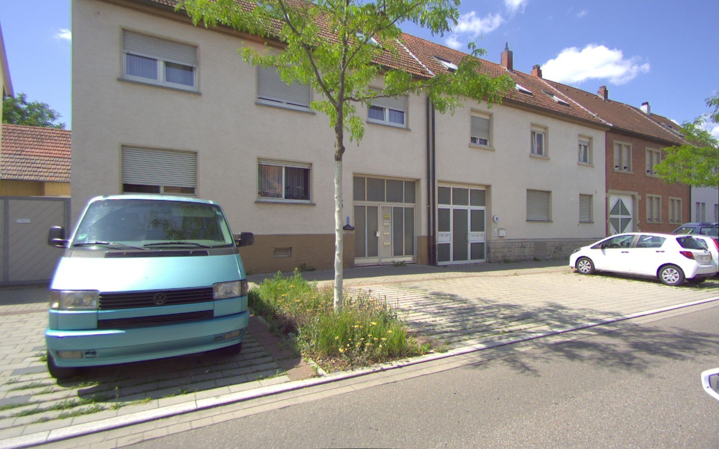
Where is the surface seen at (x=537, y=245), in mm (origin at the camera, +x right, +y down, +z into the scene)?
(8587, 863, 18074)

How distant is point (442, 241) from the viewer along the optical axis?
50.4 feet

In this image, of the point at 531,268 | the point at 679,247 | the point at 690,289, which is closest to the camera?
the point at 690,289

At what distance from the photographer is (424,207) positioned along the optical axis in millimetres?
14360

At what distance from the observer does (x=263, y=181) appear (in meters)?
11.7

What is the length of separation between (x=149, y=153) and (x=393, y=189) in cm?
805

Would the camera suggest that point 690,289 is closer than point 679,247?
Yes

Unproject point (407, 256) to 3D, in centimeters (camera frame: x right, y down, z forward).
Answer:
(177, 110, 1430)

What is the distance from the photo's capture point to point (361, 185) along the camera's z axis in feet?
43.5

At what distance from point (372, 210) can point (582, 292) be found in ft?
23.0

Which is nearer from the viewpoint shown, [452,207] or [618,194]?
[452,207]

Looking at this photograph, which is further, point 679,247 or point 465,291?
point 679,247

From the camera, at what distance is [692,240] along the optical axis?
11333 millimetres

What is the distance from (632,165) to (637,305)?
65.4 feet

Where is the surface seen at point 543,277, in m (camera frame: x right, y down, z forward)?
(5.61, 1.50, 11.41)

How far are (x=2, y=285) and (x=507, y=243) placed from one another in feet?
56.3

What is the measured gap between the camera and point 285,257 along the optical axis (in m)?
11.5

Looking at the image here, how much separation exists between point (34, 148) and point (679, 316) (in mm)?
27945

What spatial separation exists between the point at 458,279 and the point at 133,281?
8643 mm

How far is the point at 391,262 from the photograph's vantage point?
13.6 meters

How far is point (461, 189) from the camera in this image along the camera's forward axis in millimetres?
15887

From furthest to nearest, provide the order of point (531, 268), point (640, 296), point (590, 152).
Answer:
point (590, 152) → point (531, 268) → point (640, 296)

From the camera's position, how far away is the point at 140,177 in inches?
379
